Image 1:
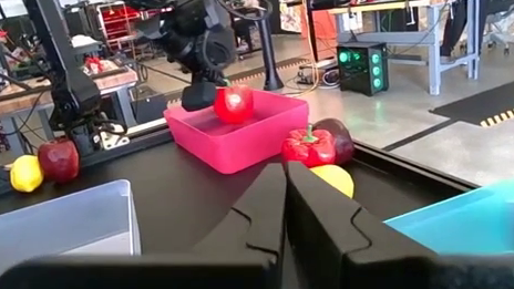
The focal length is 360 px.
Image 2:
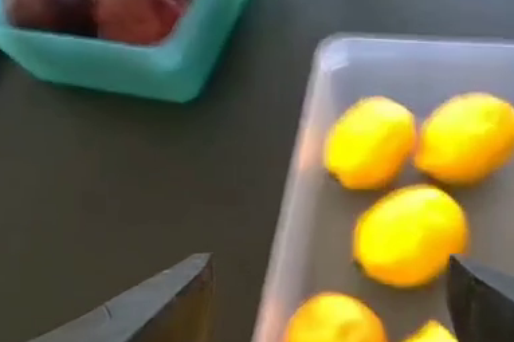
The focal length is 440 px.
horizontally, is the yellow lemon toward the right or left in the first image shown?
right
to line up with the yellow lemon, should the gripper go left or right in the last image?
right
